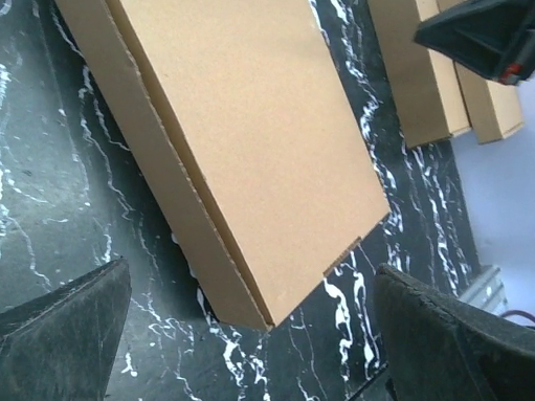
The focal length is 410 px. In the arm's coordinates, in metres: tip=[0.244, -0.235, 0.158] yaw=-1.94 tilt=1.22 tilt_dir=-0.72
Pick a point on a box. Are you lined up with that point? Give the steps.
Box: at (209, 61)
Spot straight below the gripper: (93, 286)
Error right in the picture ≈ 0.035 m
Error up in the picture ≈ 0.138 m
Picture right, in the arm's axes = (cos(yaw), sin(yaw)) = (cos(-1.94), sin(-1.94)) = (-0.361, -0.933)
Picture up, in the arm's axes = (-sin(yaw), cos(yaw)) = (0.933, -0.361)
Move = error right · picture right + error up · picture up = 0.035 · (-0.361, -0.933) + 0.138 · (0.933, -0.361) = (0.116, -0.082) m
Target = tip + move = (0.244, -0.235) + (0.116, -0.082) = (0.360, -0.317) m
Length of the move = √(0.116² + (-0.082)²) = 0.142 m
Lined up (within 0.02 m)? 0.142 ≥ 0.02, so no
